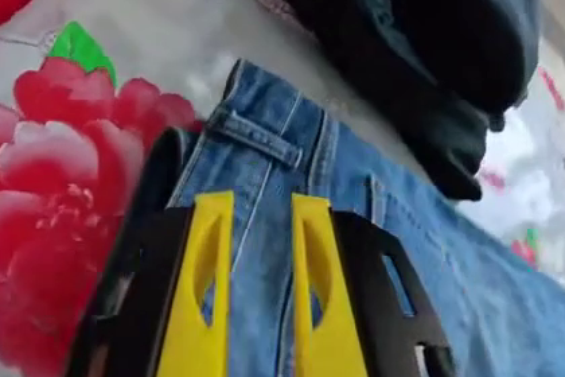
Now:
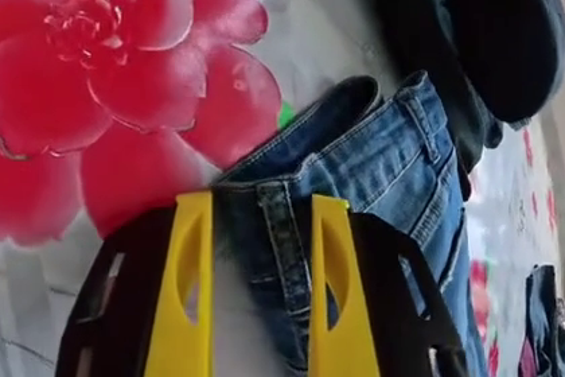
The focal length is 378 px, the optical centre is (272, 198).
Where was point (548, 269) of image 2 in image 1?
out of view
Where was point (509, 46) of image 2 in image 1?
[466, 44]
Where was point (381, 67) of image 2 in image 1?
[349, 112]
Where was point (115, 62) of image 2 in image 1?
[99, 235]
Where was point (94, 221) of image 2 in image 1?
hidden
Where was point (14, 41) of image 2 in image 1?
[23, 249]
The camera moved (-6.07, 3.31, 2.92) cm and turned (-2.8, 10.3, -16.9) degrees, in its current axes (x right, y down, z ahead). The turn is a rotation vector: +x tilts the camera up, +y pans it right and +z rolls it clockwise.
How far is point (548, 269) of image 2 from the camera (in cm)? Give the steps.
Same point in image 1: out of view, so can't triangulate
Depth by eye: about 81.4 cm
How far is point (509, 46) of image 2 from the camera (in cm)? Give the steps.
Same point in image 1: (466, 44)
Lens distortion: too large to triangulate
Depth by eye: about 28.1 cm
